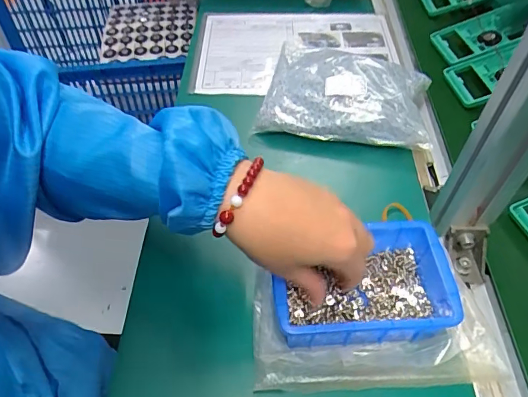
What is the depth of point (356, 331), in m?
0.347
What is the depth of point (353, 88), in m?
0.537
